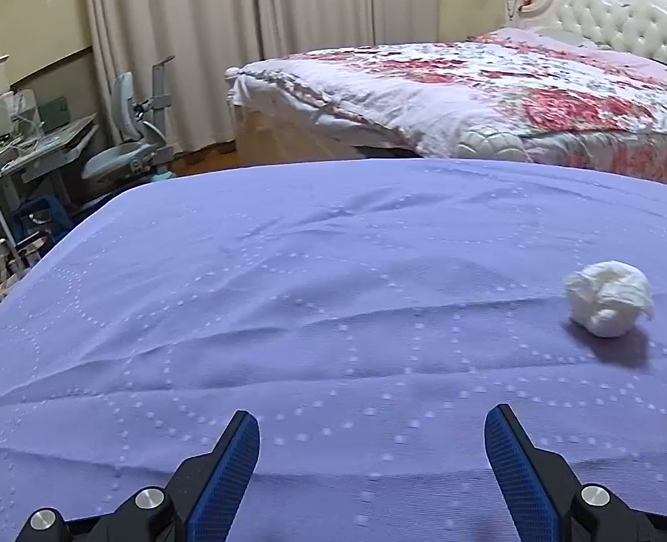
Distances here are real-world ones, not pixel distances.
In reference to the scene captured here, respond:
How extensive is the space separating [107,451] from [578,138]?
2.300 ft

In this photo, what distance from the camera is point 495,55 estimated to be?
1389 millimetres

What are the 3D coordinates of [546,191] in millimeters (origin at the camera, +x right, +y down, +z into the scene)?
(184, -74, 312)

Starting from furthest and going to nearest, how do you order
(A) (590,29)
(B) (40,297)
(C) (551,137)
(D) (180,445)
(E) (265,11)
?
(E) (265,11)
(A) (590,29)
(C) (551,137)
(B) (40,297)
(D) (180,445)

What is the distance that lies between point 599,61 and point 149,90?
251.5cm

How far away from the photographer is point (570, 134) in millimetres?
538

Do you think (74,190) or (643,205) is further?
(74,190)

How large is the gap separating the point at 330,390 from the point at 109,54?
2662 millimetres

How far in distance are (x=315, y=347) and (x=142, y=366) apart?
97mm

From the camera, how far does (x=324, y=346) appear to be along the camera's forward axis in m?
0.20

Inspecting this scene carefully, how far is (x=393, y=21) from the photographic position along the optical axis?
8.471 feet

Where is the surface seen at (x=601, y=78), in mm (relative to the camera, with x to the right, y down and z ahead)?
(916, -721, 1073)

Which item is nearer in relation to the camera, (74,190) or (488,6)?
(74,190)

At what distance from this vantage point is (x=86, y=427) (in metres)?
0.17

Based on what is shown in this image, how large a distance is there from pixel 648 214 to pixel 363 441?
317 millimetres

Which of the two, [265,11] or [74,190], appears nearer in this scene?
[74,190]

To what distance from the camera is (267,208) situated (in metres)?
0.34

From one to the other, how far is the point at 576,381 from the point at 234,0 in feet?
9.13

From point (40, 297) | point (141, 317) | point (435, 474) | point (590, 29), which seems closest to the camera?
point (435, 474)

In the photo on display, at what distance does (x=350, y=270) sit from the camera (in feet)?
0.80

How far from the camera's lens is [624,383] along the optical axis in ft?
0.49

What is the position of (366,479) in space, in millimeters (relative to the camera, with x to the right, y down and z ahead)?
(11, 77, 134)

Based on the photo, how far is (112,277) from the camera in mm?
282
